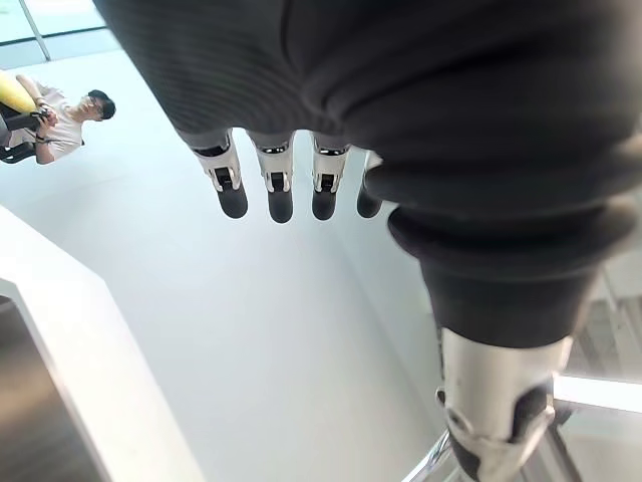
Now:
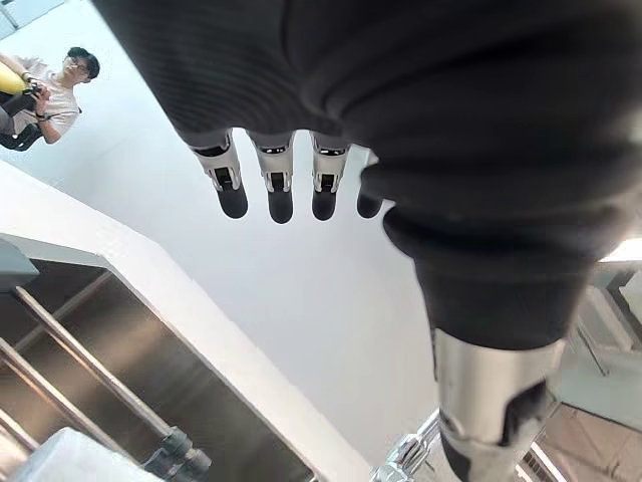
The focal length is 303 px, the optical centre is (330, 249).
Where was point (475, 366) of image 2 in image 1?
on the gripper
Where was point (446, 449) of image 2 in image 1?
on the gripper
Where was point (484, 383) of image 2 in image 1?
on the gripper
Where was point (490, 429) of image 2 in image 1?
on the gripper
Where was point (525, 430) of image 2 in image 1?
on the gripper
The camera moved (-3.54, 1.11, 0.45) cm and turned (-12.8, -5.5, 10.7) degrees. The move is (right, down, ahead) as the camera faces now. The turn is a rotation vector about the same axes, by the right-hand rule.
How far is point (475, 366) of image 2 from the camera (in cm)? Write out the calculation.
Match in image 1: it moves with the camera, so can't triangulate
Depth by eye: about 6.5 cm
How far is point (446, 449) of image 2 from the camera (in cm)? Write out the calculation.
Match in image 1: it moves with the camera, so can't triangulate
Depth by eye: about 8.3 cm
